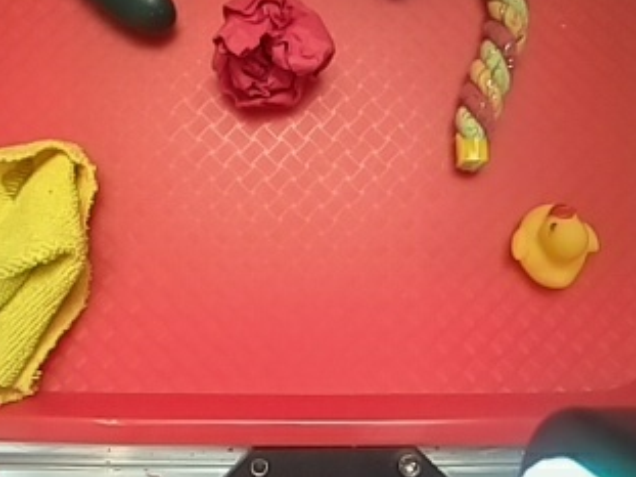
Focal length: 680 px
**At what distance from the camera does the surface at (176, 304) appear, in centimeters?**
28.5cm.

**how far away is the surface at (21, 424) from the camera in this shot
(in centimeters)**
26.6cm.

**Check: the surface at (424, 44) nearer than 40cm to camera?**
Yep.

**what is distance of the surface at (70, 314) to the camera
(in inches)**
10.7in.

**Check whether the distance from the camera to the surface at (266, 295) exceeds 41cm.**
Nope.

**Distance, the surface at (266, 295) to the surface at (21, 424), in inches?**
4.6in.

